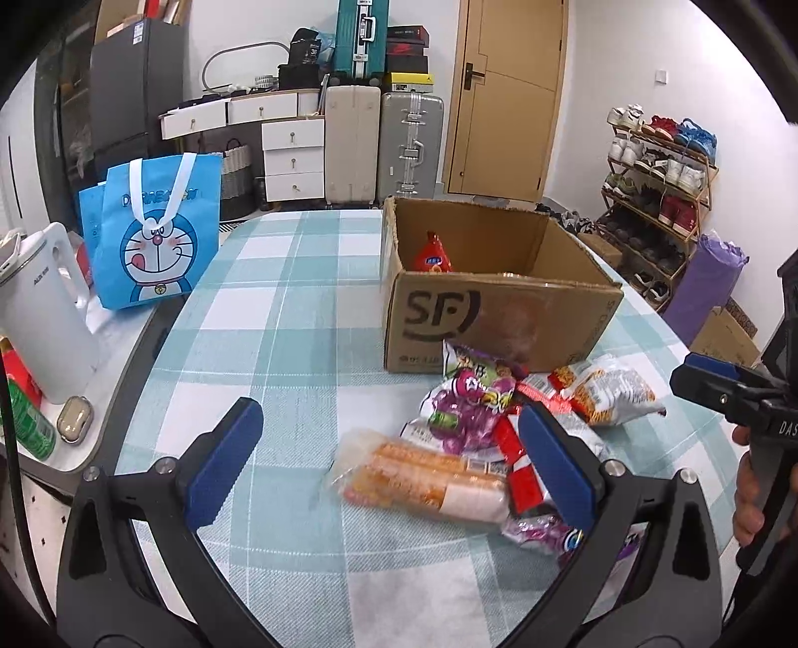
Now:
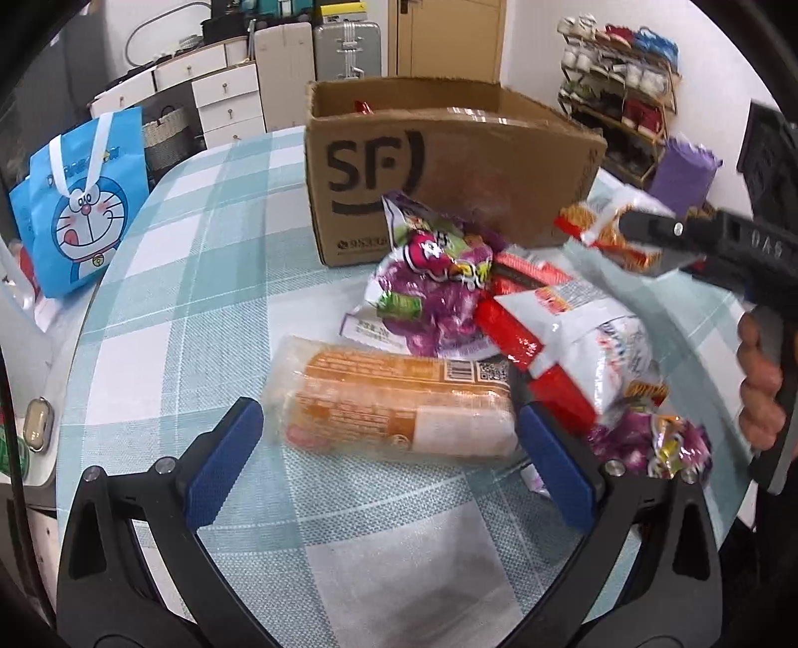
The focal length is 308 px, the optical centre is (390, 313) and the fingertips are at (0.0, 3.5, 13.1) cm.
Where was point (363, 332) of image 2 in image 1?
[416, 436]
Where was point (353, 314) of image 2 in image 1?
[411, 423]
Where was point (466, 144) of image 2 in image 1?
[510, 299]
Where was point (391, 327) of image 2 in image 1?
[435, 433]
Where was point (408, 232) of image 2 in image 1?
[457, 368]
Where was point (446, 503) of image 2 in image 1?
[452, 555]
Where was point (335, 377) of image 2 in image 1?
[396, 459]
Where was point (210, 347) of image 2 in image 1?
[286, 417]
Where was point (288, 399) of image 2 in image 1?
[357, 467]
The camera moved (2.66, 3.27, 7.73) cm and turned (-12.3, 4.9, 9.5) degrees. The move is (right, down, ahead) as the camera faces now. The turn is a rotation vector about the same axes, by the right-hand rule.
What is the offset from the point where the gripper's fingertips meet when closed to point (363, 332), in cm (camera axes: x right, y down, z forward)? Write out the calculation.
Match in image 1: (416, 436)
Lens distortion: too large to triangulate
Estimated depth ~ 17.1 cm
Right of the camera = (x - centre x) * depth / focal length = (363 - 390) * 17.1 / 308 = -1.5 cm
Down from the camera = (y - centre y) * depth / focal length = (332 - 313) * 17.1 / 308 = 1.1 cm
Offset = (right, down, depth) - fingertips = (-1.5, 1.1, 17.1) - (0.0, 3.5, 13.1) = (-1.5, -2.4, 4.0) cm
If I closed now, would that point be between the fingertips? no
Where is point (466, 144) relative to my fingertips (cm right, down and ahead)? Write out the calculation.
Match in image 1: (510, 299)
Lens distortion: too large to triangulate
Estimated depth ~ 18.3 cm
Right of the camera ~ 5.2 cm
Down from the camera ~ -11.5 cm
Offset = (right, down, depth) - fingertips = (5.2, -11.5, 18.3) - (0.0, 3.5, 13.1) = (5.2, -15.0, 5.2) cm
If I closed now, would that point be between the fingertips? no
